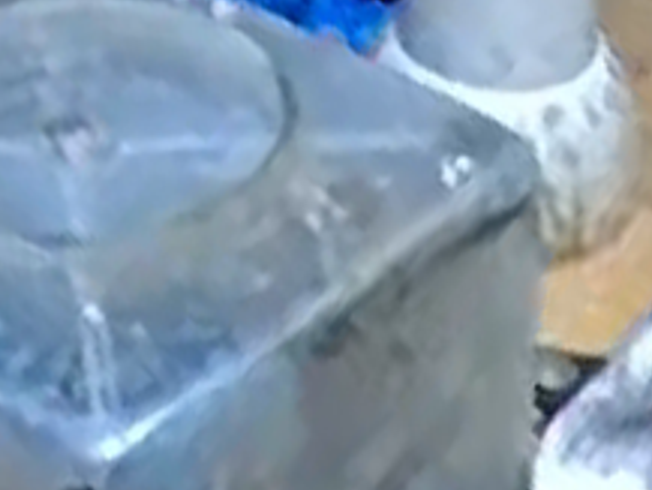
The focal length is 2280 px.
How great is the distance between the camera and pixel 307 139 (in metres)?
0.343

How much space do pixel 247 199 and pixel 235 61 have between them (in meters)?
0.035

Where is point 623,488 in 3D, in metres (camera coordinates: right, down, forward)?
(0.053, 0.043, 0.402)

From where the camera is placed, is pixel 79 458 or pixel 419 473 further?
pixel 419 473

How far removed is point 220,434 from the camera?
303 mm

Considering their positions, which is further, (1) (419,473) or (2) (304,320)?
(1) (419,473)

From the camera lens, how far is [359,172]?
33.7 centimetres

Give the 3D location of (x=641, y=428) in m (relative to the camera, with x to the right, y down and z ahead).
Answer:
(0.056, 0.032, 0.400)

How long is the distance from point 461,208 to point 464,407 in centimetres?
3.8

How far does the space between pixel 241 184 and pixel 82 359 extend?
0.040 metres

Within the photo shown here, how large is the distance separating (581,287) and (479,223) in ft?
0.616

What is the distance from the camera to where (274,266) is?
32.0cm

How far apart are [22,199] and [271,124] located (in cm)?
3.9

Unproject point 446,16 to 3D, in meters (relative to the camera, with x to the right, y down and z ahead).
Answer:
(0.025, -0.048, 0.481)

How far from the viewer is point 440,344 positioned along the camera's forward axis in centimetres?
34.1

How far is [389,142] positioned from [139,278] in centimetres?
4.8

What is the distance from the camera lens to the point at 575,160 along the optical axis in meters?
0.489

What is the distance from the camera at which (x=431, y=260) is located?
1.075ft

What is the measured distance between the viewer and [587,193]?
0.491 m

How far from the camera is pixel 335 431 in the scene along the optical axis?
327 millimetres
